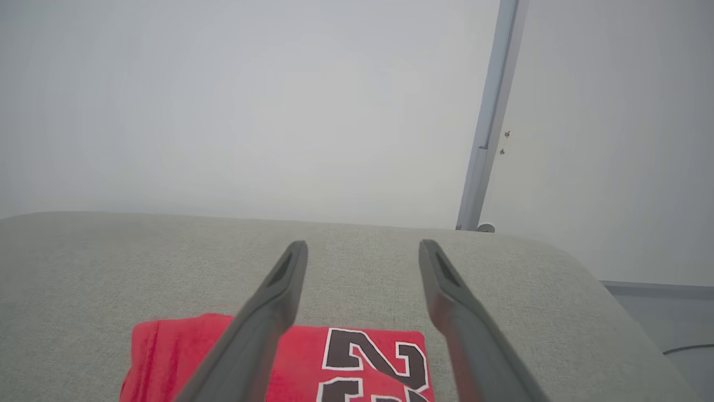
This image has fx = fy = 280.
Looking through the camera, point (147, 208) is about 700 millimeters away.
The distance from the camera to point (317, 17) comes out to 501 millimeters.
The additional distance from the camera to point (328, 96), beyond point (522, 316), is 271 millimeters.
Depth-wise, of point (251, 321) and point (52, 115), the nearer is point (251, 321).
Judging by eye, point (154, 175) is 661 millimeters from the camera.
Point (522, 316) and point (154, 175) sit about 788 millimeters from each other.
